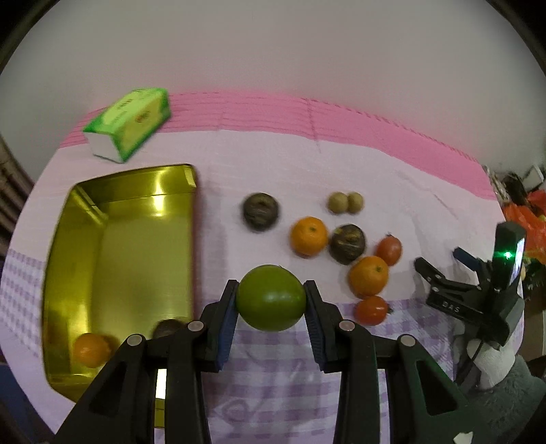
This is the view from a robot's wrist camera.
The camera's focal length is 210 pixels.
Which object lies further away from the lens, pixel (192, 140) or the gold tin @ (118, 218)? Pixel (192, 140)
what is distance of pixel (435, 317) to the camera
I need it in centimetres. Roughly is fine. 19 centimetres
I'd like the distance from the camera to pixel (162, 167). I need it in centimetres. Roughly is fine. 19 centimetres
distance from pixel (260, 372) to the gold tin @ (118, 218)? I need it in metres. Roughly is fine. 0.23 metres
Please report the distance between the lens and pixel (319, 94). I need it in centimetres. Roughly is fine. 36 centimetres
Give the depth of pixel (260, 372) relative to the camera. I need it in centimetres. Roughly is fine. 16 centimetres
